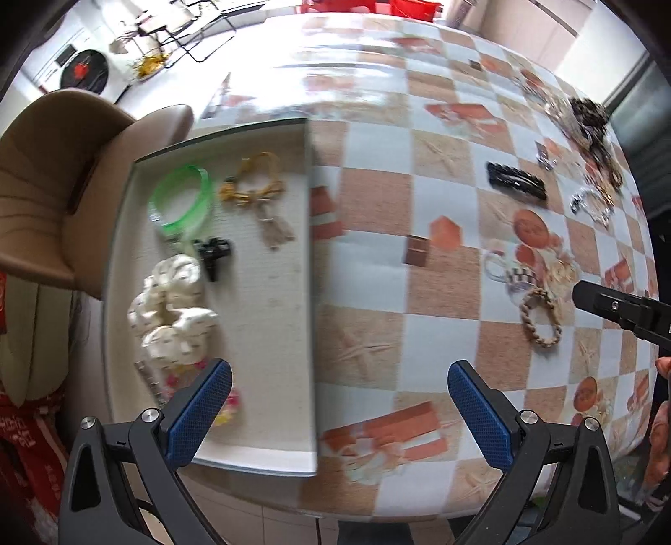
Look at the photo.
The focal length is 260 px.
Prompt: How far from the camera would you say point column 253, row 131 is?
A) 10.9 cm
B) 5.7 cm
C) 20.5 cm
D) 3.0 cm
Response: C

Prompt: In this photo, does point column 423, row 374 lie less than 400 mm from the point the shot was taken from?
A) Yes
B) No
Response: A

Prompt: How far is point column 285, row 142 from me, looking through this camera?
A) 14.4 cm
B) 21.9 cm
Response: B

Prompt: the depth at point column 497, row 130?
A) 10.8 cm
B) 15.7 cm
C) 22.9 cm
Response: C

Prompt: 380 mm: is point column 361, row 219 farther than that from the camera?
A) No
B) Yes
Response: A

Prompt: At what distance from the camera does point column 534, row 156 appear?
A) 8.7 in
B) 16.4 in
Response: A

